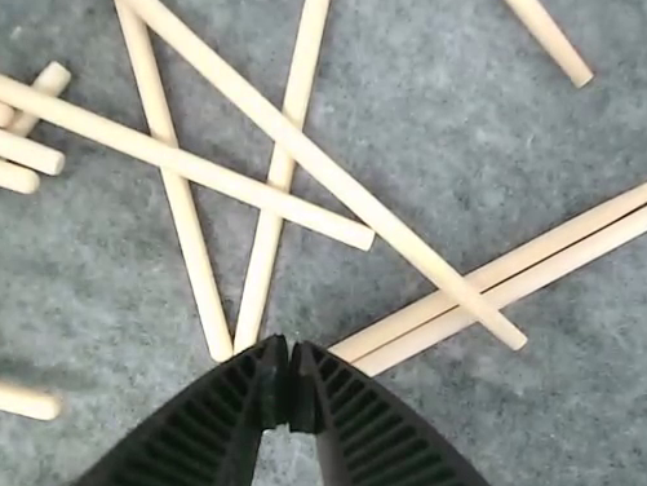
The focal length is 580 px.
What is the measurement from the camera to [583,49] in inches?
6.13

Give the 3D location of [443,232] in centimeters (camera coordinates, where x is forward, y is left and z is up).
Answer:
(15.2, -3.1, 0.3)

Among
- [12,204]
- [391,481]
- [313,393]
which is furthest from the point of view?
[12,204]

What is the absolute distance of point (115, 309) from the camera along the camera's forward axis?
14.4 centimetres

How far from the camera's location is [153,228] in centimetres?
14.5

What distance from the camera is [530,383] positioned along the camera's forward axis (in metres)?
0.154

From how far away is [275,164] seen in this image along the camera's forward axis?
0.145 m

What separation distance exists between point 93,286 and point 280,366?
0.181 ft

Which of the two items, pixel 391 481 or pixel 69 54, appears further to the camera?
pixel 69 54

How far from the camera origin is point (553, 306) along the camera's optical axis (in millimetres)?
155

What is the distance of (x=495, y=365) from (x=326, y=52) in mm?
91

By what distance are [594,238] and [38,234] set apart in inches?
5.51

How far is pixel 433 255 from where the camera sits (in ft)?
0.476

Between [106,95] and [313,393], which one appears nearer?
[313,393]

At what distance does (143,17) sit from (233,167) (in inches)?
1.59

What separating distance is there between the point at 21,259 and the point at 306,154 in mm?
74

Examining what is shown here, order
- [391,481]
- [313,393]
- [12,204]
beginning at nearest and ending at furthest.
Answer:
[391,481]
[313,393]
[12,204]

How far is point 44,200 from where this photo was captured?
0.143 m

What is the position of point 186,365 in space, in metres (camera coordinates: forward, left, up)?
(0.146, 0.034, -0.031)

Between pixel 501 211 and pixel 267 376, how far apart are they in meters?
0.079

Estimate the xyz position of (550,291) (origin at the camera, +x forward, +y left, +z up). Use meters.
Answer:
(0.155, -0.060, -0.013)

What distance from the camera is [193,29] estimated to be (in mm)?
146
